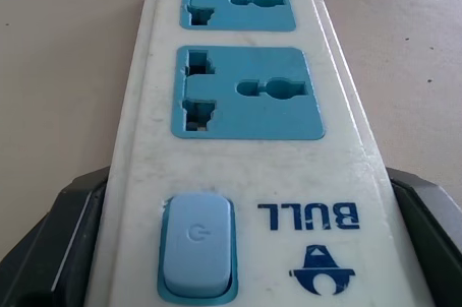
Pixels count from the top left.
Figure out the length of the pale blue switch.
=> 0.7 in
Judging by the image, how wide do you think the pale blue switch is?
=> 0.4 in
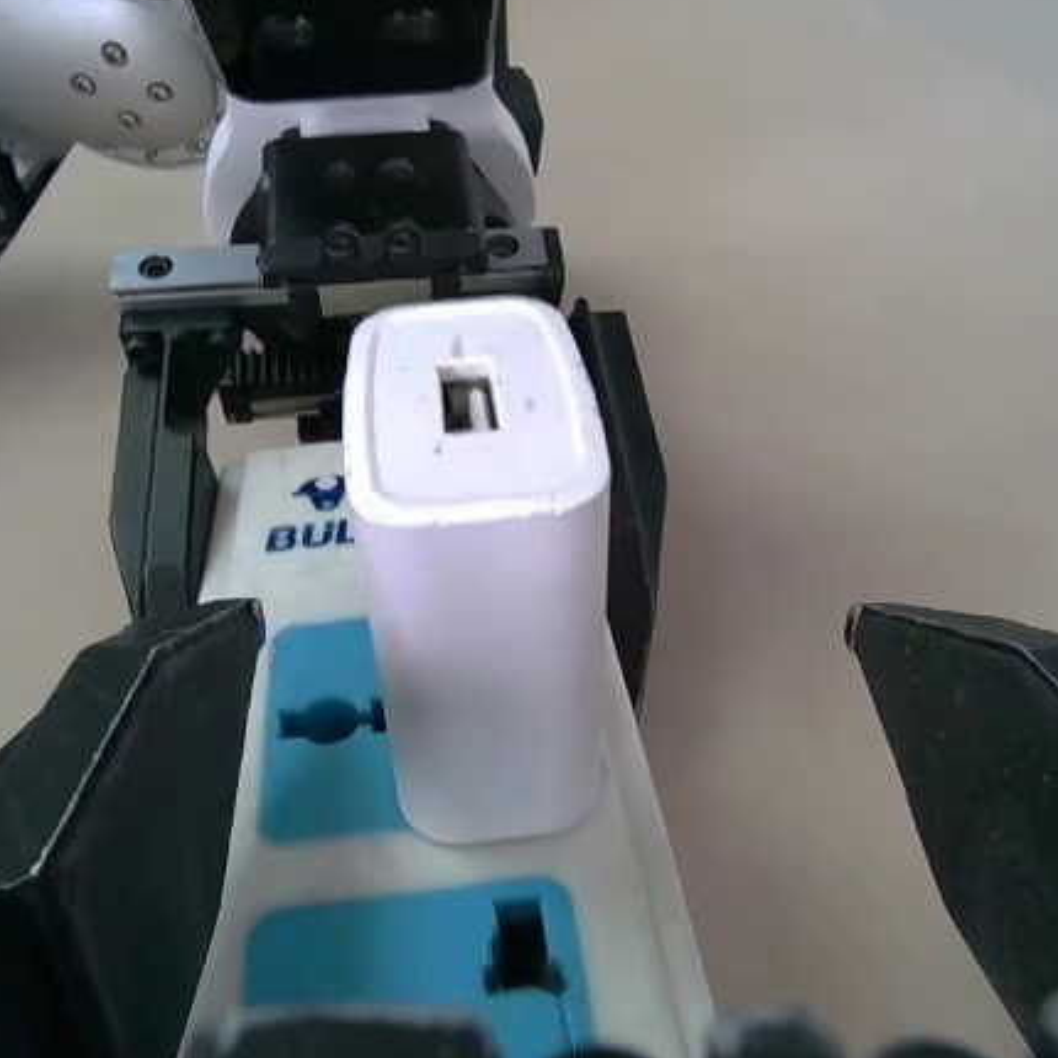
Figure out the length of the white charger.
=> 2.4 in
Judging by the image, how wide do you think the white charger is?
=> 0.9 in
